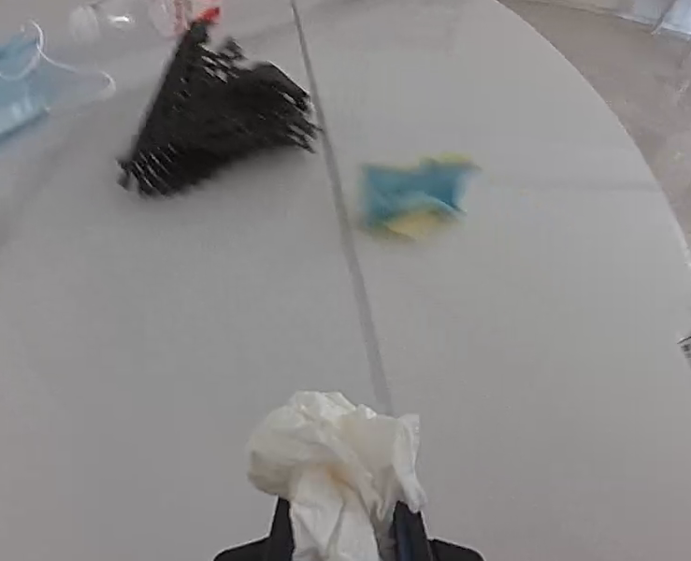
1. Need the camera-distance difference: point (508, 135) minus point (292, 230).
Around 75 millimetres.
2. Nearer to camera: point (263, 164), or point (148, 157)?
Point (148, 157).
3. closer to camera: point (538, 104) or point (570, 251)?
Point (570, 251).
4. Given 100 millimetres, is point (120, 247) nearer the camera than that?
No.
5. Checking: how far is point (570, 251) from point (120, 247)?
Around 262 millimetres.
